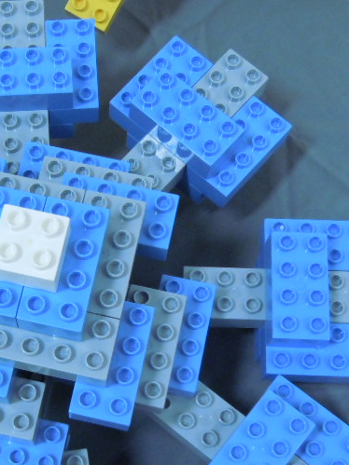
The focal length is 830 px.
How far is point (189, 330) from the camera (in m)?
0.462
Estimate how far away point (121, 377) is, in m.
0.422
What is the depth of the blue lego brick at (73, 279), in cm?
40.5
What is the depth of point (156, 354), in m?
0.442
